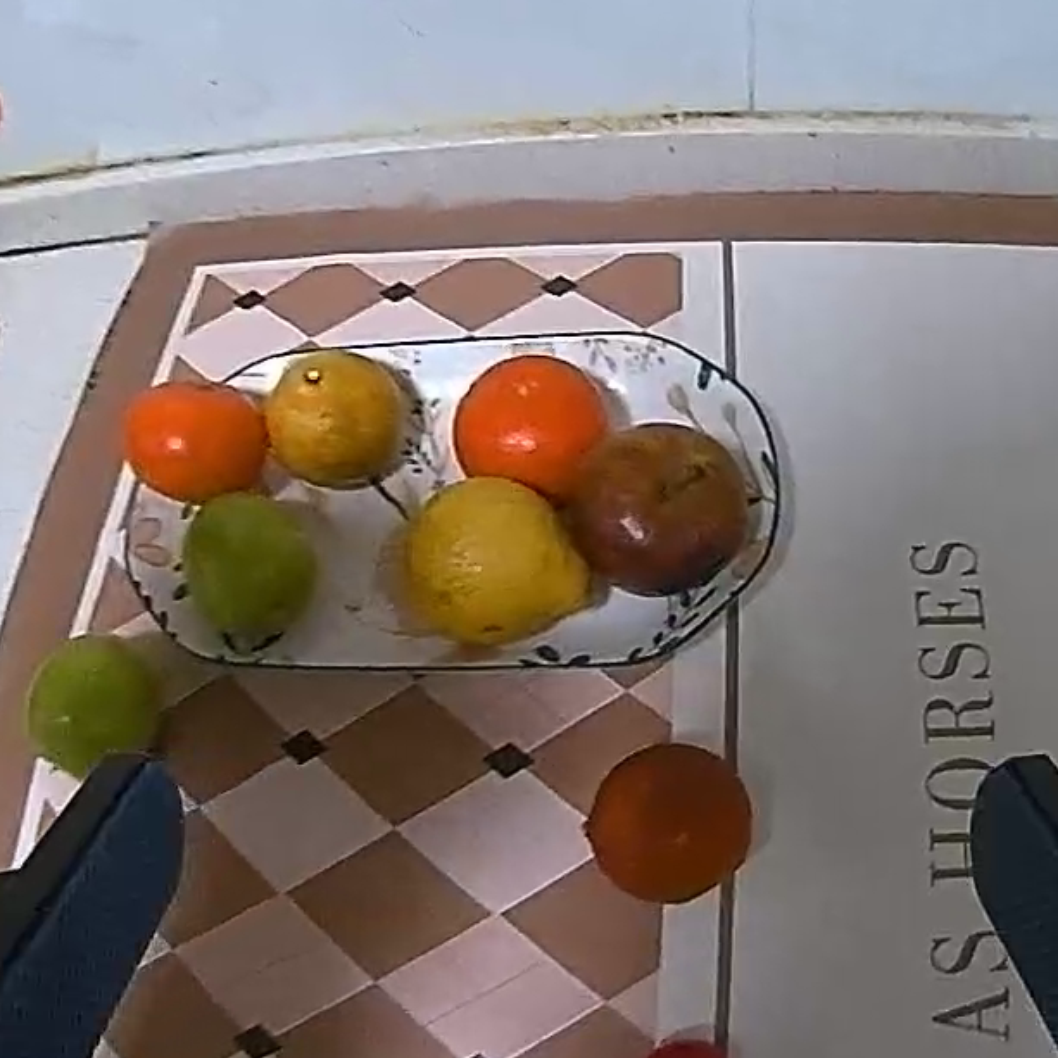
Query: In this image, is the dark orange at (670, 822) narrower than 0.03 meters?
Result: No.
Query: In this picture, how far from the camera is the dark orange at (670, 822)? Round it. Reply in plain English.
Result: The distance between the lens and the dark orange at (670, 822) is 33 centimeters.
